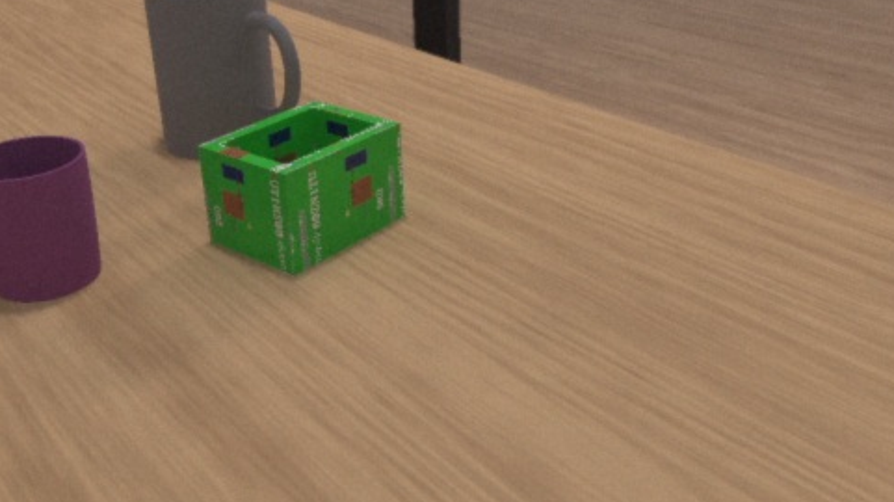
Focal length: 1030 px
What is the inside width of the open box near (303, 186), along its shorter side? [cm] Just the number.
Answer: 4.8
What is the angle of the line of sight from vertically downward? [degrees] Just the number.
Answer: 62
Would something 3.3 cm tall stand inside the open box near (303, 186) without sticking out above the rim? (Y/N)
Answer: Y
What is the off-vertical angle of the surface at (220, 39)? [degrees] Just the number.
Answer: 0
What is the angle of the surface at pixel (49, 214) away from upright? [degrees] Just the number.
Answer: 1
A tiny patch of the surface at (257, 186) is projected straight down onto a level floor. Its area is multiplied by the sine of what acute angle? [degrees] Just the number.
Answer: 0
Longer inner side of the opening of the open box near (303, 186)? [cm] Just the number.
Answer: 6.7
